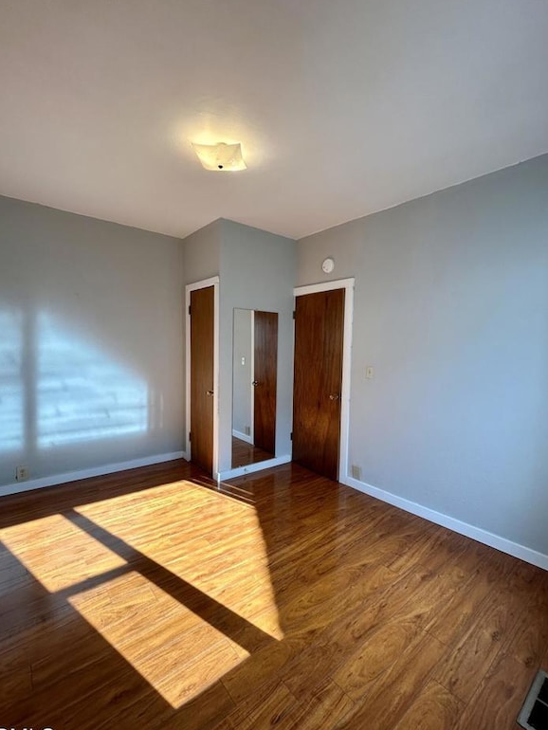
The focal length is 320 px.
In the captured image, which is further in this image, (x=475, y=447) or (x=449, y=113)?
(x=475, y=447)

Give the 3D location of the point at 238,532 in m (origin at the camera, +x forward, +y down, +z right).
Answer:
(2.43, 1.27, -0.27)

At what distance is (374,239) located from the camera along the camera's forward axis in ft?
9.81

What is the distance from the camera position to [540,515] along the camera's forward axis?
6.80 feet

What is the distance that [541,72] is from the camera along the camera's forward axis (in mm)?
1448

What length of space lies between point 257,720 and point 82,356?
3116 millimetres

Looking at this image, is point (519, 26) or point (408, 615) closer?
point (519, 26)

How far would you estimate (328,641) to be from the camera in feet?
5.07

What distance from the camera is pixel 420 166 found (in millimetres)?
2201

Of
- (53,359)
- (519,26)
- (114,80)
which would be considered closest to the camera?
(519,26)

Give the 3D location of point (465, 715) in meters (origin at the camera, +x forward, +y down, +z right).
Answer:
(1.25, 1.39, 0.76)

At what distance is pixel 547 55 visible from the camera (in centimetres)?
137

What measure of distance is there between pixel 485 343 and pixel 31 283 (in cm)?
382

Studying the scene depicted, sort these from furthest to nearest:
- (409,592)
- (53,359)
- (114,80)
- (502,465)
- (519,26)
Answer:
(53,359) > (502,465) > (409,592) > (114,80) > (519,26)

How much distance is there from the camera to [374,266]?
3.00 meters

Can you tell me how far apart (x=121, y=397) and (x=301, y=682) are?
298 centimetres

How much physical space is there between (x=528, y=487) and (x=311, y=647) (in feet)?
5.62

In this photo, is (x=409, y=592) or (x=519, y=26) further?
(x=409, y=592)

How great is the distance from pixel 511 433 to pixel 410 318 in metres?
1.14

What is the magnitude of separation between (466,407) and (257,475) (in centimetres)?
218

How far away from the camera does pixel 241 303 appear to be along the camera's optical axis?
11.1 ft

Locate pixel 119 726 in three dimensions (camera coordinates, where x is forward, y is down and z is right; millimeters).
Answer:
(1186, 1345, -573)

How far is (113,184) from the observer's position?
8.45 ft
